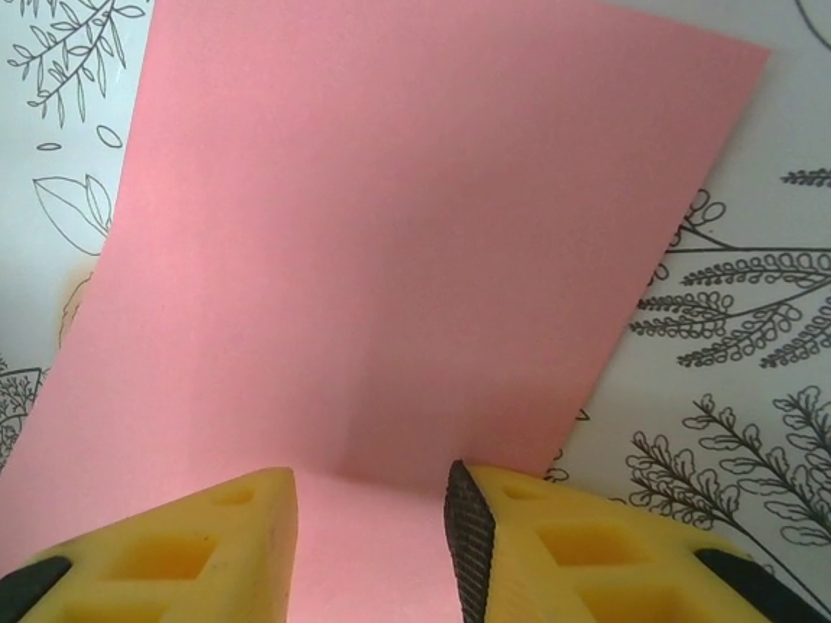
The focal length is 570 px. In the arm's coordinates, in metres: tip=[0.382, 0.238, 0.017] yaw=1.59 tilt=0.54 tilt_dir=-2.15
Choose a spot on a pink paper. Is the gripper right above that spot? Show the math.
Pink paper: pixel (412, 178)
Spot straight below the gripper: (391, 478)
Error right in the image ≈ 0.005 m
Error up in the image ≈ 0.051 m
Image right, in the arm's axes = (cos(yaw), sin(yaw)) = (cos(1.59), sin(1.59)) = (-0.019, 1.000)
Image up, in the arm's axes = (-sin(yaw), cos(yaw)) = (-1.000, -0.019)
Move = error right × image right + error up × image up = 0.005 × (-0.019, 1.000) + 0.051 × (-1.000, -0.019) = (-0.051, 0.004) m
Target = tip + move = (0.382, 0.238) + (-0.051, 0.004) = (0.331, 0.242) m
Distance to move = √((-0.051)² + 0.004²) = 0.051 m
Lined up (within 0.02 m)? 0.051 ≥ 0.02, so no
